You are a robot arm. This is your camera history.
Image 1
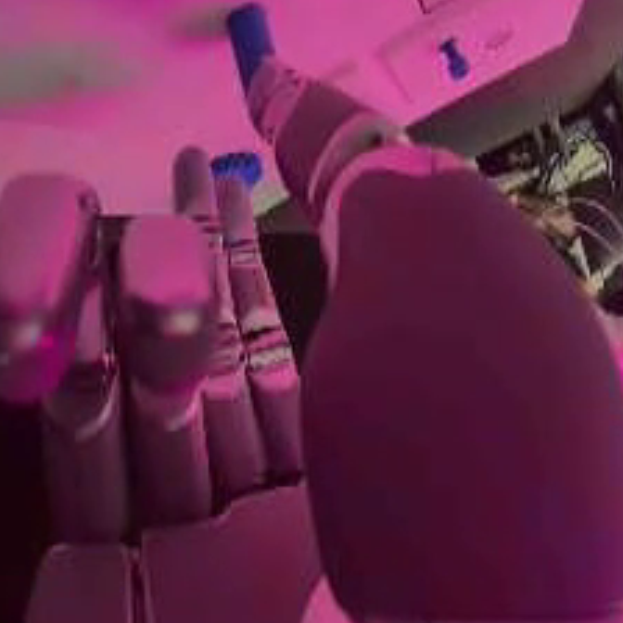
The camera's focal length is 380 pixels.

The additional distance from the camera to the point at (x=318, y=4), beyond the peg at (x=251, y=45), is 0.026 m.
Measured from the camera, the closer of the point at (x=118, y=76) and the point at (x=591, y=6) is the point at (x=118, y=76).
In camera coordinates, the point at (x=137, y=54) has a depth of 0.132 m.
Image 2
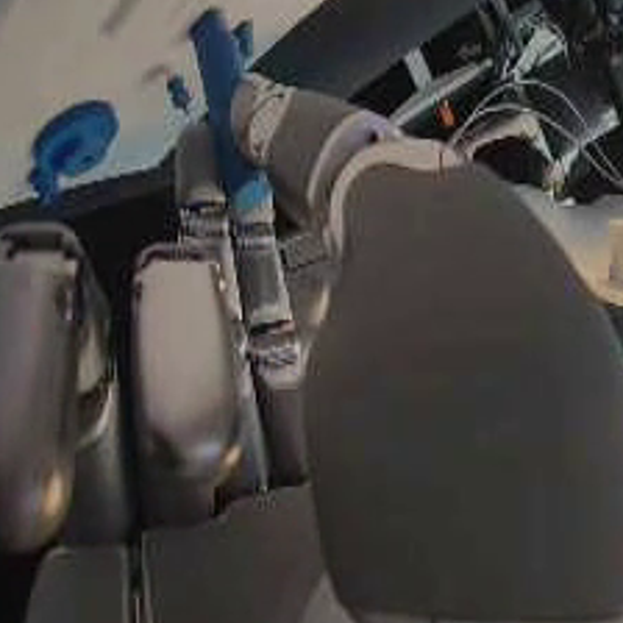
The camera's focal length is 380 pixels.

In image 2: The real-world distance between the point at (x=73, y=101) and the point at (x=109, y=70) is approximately 0.029 m.
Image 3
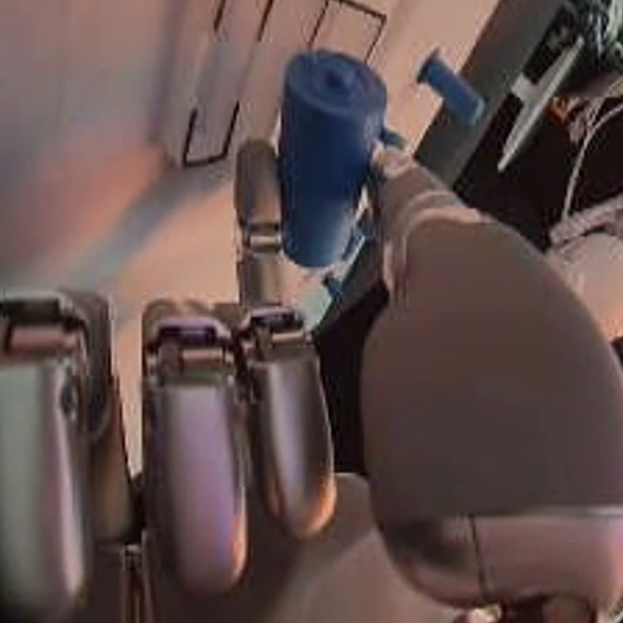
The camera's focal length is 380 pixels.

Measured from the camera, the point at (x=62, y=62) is 0.071 m away.
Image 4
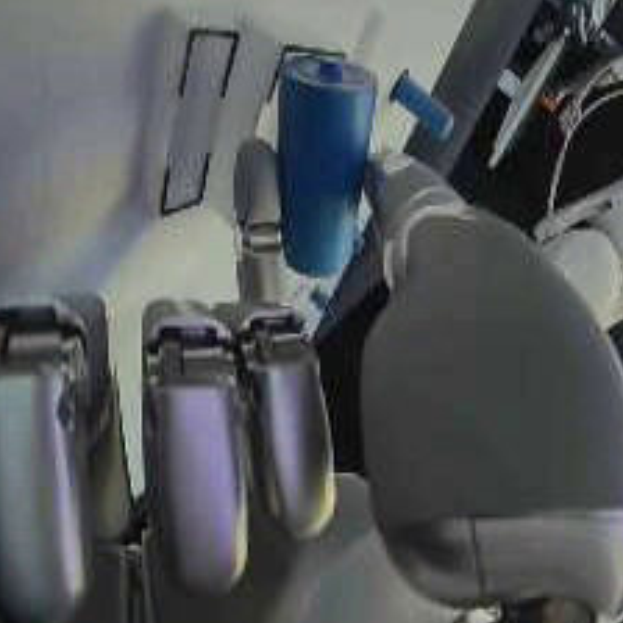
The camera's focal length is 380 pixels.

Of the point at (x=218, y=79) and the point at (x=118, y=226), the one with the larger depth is the point at (x=118, y=226).
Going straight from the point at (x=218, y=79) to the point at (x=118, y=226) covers 0.056 m.
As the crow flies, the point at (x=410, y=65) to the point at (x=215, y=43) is 0.176 m.
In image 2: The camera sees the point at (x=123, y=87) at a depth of 0.216 m.
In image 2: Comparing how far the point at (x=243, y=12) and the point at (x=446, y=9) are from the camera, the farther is the point at (x=446, y=9).
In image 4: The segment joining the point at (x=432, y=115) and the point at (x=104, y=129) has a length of 0.181 m.
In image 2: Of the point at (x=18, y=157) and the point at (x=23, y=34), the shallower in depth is the point at (x=23, y=34).
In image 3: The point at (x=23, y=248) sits 0.093 m from the camera.
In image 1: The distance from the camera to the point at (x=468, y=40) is 0.212 m.
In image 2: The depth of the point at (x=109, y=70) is 0.189 m.
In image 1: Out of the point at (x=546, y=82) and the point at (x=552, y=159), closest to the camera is the point at (x=546, y=82).
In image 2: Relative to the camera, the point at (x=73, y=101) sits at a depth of 0.191 m.
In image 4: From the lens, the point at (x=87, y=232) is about 0.114 m away.
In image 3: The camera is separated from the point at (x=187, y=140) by 0.105 m.
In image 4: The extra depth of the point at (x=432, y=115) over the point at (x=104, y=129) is 0.108 m.
